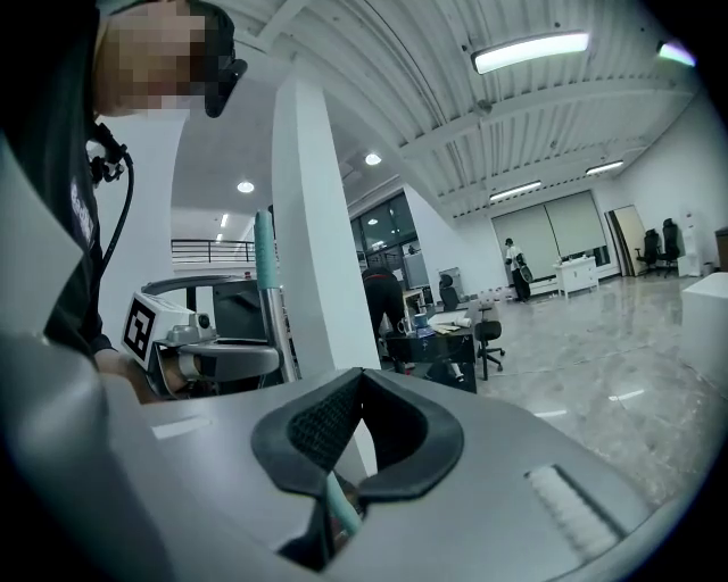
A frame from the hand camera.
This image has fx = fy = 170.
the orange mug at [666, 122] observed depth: Not in the image
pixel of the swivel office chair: [490, 334]
